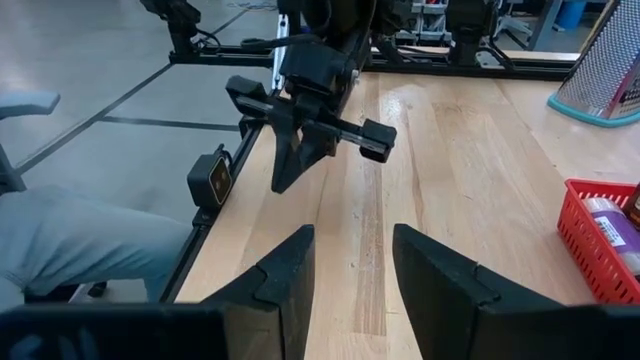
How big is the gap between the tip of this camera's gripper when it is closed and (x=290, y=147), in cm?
22.1

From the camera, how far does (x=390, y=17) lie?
349 mm

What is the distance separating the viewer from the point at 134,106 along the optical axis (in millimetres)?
2367

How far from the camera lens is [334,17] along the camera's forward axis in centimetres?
30.1

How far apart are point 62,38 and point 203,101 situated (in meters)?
2.44

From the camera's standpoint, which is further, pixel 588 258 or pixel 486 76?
pixel 486 76

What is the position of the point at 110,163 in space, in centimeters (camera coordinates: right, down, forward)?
(-119.9, -10.4, 182.4)

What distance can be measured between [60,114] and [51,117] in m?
0.06

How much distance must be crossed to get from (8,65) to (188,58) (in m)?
3.44

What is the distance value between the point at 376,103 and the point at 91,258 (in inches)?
25.43

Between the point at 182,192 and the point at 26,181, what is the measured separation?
0.86 meters

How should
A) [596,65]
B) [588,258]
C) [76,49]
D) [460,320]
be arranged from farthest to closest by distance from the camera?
1. [76,49]
2. [596,65]
3. [588,258]
4. [460,320]

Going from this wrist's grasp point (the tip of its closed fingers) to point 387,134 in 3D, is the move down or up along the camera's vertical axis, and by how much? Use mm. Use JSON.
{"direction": "up", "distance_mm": 63}

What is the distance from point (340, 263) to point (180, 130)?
6.752 feet

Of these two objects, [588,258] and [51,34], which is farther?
[51,34]

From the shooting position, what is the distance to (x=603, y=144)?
18.89 inches

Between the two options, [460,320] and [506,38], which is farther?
[506,38]

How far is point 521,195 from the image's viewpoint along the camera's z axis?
39.2 cm

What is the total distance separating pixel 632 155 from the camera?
0.46 m

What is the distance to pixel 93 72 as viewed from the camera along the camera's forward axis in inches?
111.40

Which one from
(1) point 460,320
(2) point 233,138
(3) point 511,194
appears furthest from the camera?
(2) point 233,138

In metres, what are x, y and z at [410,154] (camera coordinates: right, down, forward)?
(0.127, -0.039, 0.458)

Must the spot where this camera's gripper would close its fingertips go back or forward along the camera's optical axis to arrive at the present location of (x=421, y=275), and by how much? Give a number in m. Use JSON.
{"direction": "back", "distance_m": 0.028}

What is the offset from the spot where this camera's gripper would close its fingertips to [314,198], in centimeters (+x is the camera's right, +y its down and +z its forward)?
(-1.8, 0.2, 27.9)

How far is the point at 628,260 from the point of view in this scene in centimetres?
26.3

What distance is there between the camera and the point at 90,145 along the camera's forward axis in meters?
1.96

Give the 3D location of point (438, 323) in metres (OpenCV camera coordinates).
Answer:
(0.027, 0.032, 0.073)
